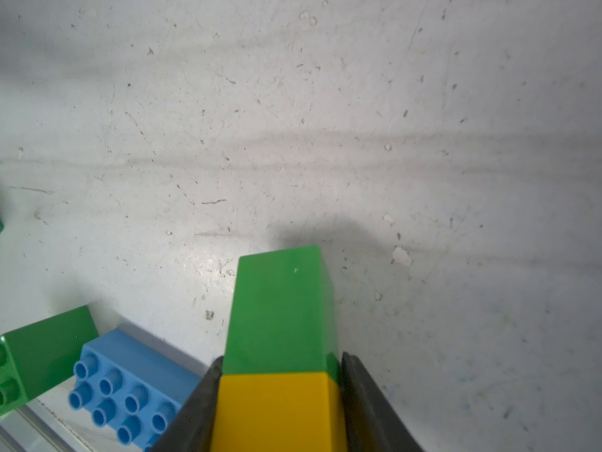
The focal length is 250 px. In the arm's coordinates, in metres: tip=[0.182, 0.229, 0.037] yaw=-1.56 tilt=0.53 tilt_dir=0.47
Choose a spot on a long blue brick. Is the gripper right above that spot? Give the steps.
Long blue brick: at (135, 388)
Going straight down, the gripper lands at: (288, 370)
Gap right in the picture: about -0.076 m
Gap up in the picture: about -0.021 m
Picture right, in the arm's axes = (cos(yaw), sin(yaw)) = (cos(-1.56), sin(-1.56)) = (0.011, -1.000)
Picture up, in the arm's axes = (-sin(yaw), cos(yaw)) = (1.000, 0.011)
Move = gap right * picture right + gap up * picture up = -0.076 * (0.011, -1.000) + (-0.021) * (1.000, 0.011) = (-0.022, 0.076) m
Goal = tip + move = (0.182, 0.229) + (-0.022, 0.076) = (0.160, 0.305) m
Distance to move = sqrt((-0.022)^2 + 0.076^2) = 0.079 m
Lined up (within 0.02 m)? 0.079 >= 0.02, so no
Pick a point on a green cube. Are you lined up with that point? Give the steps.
Green cube: at (283, 328)
Going straight down, the gripper lands at: (288, 370)
Gap right in the picture: about 0.001 m
Gap up in the picture: about 0.019 m
Picture right, in the arm's axes = (cos(yaw), sin(yaw)) = (cos(-1.56), sin(-1.56)) = (0.011, -1.000)
Picture up, in the arm's axes = (-sin(yaw), cos(yaw)) = (1.000, 0.011)
Move = gap right * picture right + gap up * picture up = 0.001 * (0.011, -1.000) + 0.019 * (1.000, 0.011) = (0.019, -0.001) m
Goal = tip + move = (0.182, 0.229) + (0.019, -0.001) = (0.201, 0.228) m
Distance to move = sqrt(0.019^2 + (-0.001)^2) = 0.019 m
Lined up (within 0.02 m)? 0.019 < 0.02, so yes
